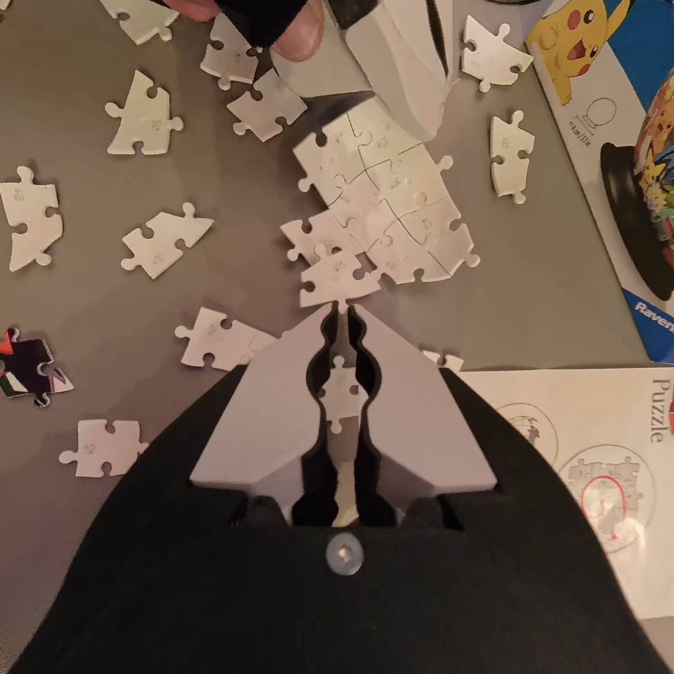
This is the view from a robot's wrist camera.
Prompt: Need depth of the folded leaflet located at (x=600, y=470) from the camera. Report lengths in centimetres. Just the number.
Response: 17.6

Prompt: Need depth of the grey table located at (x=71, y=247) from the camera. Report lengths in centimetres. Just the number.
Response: 15.3

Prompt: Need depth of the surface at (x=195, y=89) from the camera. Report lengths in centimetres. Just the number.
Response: 15.5

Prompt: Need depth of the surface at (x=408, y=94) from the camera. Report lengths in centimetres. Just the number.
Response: 11.3

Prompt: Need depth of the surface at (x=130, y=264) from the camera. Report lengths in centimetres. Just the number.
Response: 15.3

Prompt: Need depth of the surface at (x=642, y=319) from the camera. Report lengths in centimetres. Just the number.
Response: 17.0

